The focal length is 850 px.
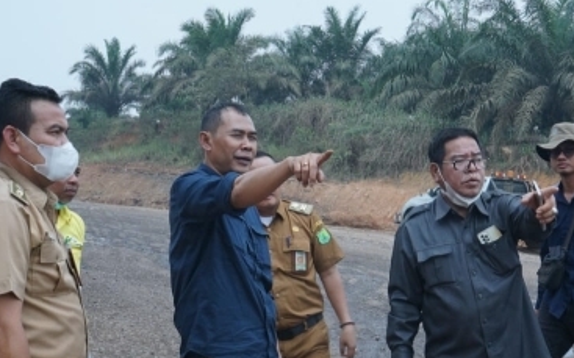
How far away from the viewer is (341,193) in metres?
24.1

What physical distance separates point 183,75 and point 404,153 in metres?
15.4

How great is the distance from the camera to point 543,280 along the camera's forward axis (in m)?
4.56

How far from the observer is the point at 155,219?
2040 centimetres

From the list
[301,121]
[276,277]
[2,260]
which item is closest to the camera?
[2,260]

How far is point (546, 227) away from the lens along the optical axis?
3386mm

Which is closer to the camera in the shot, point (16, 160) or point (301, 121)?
point (16, 160)

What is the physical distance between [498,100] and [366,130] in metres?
4.70

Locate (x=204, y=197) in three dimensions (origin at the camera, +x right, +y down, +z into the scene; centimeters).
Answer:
(-27, 6, 282)

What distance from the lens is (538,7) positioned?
23.2 metres

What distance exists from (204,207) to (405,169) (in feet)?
72.3

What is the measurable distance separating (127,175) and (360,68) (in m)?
10.5

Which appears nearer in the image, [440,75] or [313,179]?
[313,179]

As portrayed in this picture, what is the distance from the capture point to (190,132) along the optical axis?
36.6 m

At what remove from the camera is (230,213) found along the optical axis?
9.39 feet

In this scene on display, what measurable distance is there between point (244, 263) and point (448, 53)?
23817 mm

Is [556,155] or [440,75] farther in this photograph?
[440,75]

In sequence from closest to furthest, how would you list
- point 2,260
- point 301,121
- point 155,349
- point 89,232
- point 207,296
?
point 2,260, point 207,296, point 155,349, point 89,232, point 301,121

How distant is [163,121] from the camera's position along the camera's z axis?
130 ft

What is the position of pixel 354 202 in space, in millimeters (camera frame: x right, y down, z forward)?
(1829, 639, 23080)

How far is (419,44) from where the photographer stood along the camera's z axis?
27069 mm

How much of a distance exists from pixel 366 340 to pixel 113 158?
30722 mm

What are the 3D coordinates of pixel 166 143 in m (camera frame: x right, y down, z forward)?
(-5.26, -1.56, 37.52)
